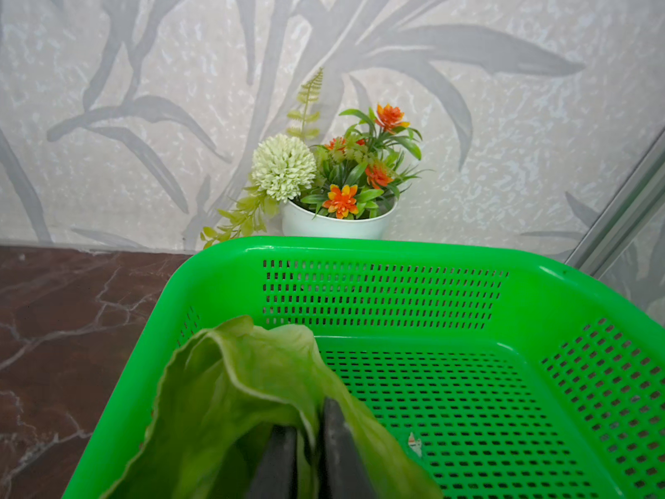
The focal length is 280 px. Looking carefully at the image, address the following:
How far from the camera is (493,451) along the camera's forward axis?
23.7cm

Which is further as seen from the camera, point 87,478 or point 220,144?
point 220,144

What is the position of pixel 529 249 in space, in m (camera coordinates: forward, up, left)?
(0.479, -0.001, -0.311)

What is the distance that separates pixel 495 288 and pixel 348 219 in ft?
0.542

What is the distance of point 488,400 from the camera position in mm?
273

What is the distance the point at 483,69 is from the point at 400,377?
12.71 inches

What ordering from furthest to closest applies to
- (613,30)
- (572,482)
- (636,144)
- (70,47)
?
(636,144) → (613,30) → (70,47) → (572,482)

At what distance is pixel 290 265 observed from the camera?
0.852 ft

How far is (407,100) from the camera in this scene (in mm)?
338

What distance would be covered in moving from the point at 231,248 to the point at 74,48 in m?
0.265

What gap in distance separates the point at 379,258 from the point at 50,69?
392 mm

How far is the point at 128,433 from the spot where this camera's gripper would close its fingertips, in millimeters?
101

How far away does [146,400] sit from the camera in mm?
140

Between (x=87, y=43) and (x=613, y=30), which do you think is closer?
(x=87, y=43)

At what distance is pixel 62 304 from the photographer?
27.8 centimetres

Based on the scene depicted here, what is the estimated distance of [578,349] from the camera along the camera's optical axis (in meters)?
0.275

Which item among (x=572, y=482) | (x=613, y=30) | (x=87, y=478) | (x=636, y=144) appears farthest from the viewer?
(x=636, y=144)

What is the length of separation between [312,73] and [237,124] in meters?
0.102

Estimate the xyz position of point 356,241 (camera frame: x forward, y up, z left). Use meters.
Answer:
(0.268, 0.007, -0.021)

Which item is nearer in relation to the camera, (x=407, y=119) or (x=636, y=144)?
(x=407, y=119)

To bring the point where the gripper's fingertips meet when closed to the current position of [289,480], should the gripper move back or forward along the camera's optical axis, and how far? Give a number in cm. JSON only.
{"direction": "back", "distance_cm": 3.2}

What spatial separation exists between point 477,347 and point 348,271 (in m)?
0.168

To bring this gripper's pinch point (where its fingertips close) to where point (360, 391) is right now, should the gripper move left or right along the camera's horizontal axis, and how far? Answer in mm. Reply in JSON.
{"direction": "right", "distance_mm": 33}

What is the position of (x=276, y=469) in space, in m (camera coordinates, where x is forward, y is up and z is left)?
(0.062, -0.047, 0.013)

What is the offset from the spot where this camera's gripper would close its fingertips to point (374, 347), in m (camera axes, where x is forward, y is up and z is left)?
(0.201, -0.044, -0.051)

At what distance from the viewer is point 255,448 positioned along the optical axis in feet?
0.253

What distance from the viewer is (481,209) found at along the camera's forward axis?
43.1cm
